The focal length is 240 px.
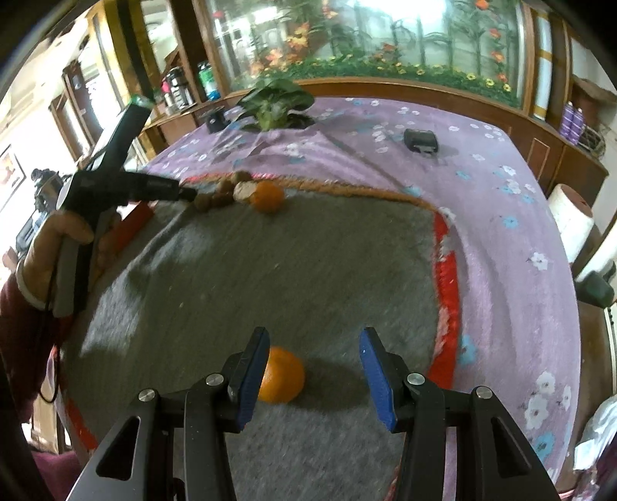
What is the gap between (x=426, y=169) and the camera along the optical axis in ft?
0.874

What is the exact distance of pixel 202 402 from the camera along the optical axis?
61mm

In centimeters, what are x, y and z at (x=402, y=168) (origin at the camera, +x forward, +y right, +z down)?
(27.2, 11.9, -13.8)

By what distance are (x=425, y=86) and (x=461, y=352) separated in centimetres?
125.7

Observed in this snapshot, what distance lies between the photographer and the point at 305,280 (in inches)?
7.33

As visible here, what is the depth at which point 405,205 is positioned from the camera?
0.207m

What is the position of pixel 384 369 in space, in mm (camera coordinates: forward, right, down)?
(81, 27, 36)

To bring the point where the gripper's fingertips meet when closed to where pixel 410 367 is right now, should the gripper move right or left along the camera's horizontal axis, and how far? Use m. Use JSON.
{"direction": "right", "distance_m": 0.061}

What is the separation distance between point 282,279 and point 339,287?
0.152 feet

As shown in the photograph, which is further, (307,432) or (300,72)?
(300,72)

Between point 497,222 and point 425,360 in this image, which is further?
point 497,222

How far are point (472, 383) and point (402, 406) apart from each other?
94 millimetres

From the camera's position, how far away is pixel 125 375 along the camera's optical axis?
15.1 cm

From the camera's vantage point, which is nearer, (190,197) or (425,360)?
(425,360)

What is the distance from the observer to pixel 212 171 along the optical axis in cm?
32.8

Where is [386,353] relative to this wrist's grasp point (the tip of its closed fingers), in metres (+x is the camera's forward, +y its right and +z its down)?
(-0.038, 0.030, -0.004)

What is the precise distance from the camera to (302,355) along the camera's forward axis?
0.151 metres

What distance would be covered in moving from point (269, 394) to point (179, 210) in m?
0.273

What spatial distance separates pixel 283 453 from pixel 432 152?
15.56 inches

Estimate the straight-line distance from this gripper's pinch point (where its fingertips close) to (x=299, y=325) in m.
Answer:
0.036

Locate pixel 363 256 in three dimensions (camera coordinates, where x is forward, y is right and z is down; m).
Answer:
(0.190, 0.043, -0.015)

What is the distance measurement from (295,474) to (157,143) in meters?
2.530

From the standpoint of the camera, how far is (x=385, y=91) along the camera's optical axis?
2.936 ft

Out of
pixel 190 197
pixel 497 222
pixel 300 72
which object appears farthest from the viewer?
pixel 300 72

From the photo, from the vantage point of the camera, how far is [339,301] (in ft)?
0.559

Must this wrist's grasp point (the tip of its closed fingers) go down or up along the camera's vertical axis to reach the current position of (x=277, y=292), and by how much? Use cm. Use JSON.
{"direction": "up", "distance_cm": 2.2}

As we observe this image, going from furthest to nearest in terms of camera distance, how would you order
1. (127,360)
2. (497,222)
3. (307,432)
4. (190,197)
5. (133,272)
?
(190,197), (133,272), (497,222), (127,360), (307,432)
